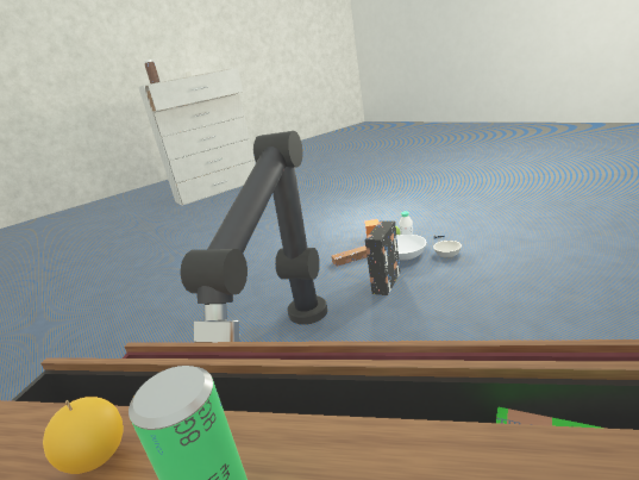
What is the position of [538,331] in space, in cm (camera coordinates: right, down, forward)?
(58.8, 24.7, 113.6)

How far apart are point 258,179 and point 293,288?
41.2 cm

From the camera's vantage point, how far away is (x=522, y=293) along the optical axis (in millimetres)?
1310

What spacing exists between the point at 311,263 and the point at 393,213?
37.65 inches

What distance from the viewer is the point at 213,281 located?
86.9 centimetres

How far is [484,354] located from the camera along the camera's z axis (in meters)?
0.599

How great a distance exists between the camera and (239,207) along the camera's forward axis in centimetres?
100.3

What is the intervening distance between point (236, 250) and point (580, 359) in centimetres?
64.7

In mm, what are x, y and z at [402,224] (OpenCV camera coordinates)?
(344, -64, 1740)

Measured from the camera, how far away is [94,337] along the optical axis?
1482 mm

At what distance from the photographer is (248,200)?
102.2cm

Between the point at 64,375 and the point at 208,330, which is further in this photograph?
the point at 208,330

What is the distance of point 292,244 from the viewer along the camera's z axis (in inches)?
49.79

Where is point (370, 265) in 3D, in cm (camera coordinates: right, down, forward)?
(17.1, 8.4, 140.0)

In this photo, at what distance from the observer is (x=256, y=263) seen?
6.056 ft

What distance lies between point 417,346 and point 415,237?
1.129m

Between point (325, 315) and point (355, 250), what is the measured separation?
1.403ft

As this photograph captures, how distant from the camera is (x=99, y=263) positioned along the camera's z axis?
2.188 meters

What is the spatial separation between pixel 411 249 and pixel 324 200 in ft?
3.065
